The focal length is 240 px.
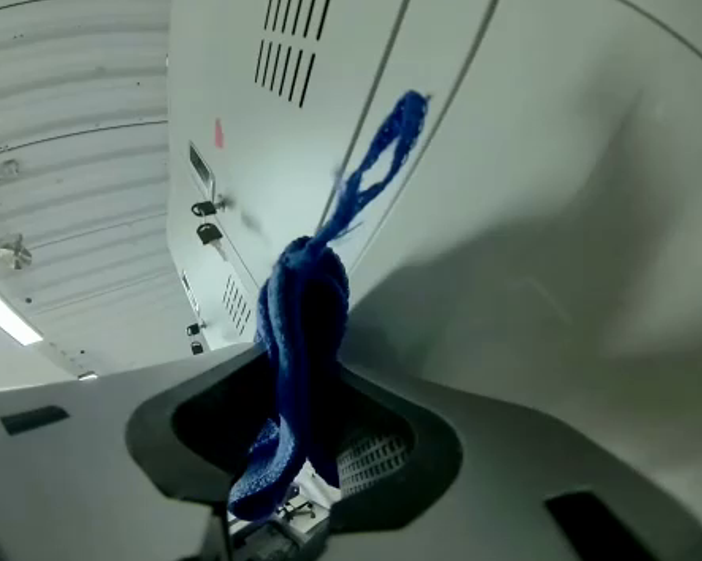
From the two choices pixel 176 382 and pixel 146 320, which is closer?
pixel 176 382

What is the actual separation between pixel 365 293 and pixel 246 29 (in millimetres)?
203

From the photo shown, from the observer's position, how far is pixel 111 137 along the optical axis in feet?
2.425

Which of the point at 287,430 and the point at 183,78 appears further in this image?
the point at 183,78

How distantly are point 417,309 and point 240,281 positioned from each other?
8.62 inches

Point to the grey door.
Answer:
(590,151)

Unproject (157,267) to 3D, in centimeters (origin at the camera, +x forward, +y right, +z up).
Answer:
(169.4, -168.4, 5.6)

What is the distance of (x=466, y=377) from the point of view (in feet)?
0.337

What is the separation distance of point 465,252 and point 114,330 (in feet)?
9.910

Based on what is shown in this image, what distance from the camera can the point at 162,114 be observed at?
0.867 metres

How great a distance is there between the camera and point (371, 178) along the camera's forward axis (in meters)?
0.096

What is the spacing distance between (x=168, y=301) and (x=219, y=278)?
2.465 meters

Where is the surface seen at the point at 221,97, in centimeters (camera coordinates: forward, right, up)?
(15.7, -11.5, 16.6)

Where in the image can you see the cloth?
(301, 327)

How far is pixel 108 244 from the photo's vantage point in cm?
120.0

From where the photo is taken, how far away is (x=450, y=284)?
94 mm

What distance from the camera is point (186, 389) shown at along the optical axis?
60 millimetres

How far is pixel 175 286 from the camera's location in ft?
6.562

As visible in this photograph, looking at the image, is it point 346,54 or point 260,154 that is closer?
point 346,54
